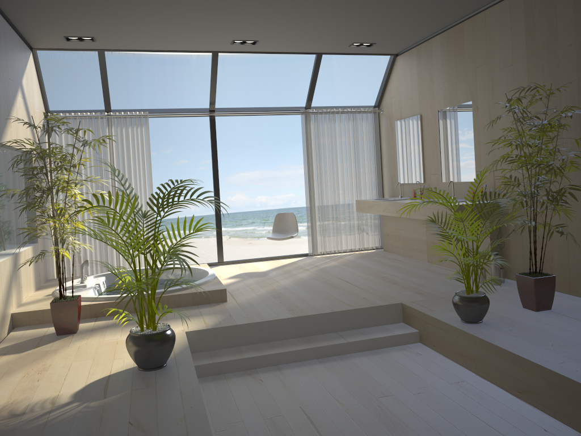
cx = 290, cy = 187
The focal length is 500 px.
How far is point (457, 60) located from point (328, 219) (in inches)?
110

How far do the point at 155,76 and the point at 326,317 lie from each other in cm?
1413

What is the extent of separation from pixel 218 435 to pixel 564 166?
315 centimetres

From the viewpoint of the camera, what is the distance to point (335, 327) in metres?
4.15

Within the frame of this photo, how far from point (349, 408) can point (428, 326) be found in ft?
3.99

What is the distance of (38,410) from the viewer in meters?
2.58

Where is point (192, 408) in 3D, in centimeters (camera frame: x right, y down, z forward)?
(-49, 110, 250)

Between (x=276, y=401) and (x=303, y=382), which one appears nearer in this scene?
(x=276, y=401)

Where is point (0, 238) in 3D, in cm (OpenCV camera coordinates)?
(-244, 42, 422)

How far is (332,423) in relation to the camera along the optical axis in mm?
2811

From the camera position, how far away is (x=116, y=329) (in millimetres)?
3998

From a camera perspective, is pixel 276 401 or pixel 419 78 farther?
pixel 419 78

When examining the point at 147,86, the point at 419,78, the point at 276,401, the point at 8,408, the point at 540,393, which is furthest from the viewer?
the point at 147,86

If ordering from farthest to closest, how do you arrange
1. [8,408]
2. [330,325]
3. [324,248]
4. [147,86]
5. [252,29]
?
1. [147,86]
2. [324,248]
3. [252,29]
4. [330,325]
5. [8,408]

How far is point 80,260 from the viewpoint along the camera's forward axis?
6277mm

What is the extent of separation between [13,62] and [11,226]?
1572mm

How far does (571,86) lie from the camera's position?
13.6 ft

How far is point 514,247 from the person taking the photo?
490cm

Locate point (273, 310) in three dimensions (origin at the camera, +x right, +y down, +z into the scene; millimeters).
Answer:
(-143, 1052, 4301)

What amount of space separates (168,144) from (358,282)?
1264cm

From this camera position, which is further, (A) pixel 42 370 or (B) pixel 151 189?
(B) pixel 151 189

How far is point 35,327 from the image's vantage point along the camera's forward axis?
4188mm

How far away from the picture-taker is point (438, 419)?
9.13ft
